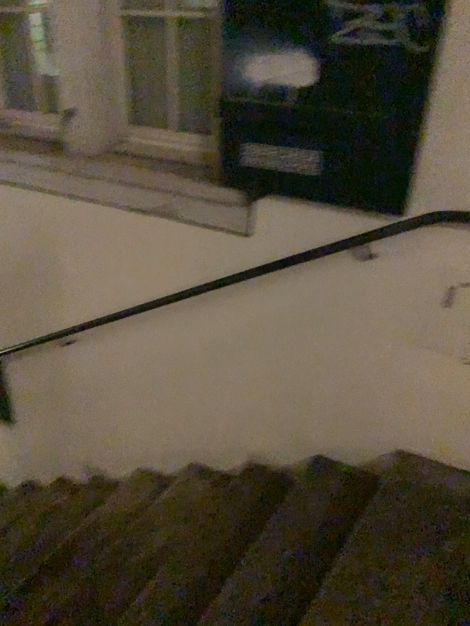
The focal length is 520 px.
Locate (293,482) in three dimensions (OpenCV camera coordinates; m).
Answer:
(0.23, 0.69, 2.03)

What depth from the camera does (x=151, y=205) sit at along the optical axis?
194 centimetres

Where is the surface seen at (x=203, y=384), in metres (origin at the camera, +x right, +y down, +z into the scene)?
(-0.13, 0.33, 2.20)

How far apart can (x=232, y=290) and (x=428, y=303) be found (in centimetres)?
70

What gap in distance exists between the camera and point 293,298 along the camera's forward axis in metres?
1.83

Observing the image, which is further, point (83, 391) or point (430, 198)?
point (83, 391)

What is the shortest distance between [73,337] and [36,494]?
3.66 feet

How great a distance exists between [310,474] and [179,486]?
0.68 m

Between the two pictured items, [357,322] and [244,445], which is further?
[244,445]

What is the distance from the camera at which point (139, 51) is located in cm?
201

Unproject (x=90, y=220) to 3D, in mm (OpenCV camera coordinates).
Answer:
(-586, -352, 2121)

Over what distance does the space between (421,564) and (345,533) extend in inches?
12.2

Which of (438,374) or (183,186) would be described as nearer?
(438,374)

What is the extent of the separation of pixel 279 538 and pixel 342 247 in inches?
39.3

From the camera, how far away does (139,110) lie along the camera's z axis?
83.1 inches

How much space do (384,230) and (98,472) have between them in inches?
79.2

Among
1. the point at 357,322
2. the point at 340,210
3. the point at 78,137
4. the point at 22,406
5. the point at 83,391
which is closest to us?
the point at 340,210

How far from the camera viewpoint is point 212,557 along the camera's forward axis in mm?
1858

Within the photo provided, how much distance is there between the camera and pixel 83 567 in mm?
2137

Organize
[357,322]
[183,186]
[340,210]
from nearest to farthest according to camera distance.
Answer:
1. [340,210]
2. [357,322]
3. [183,186]

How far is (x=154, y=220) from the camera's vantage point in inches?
78.4

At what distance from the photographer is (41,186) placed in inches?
83.0

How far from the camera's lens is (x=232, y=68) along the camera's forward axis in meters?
1.55
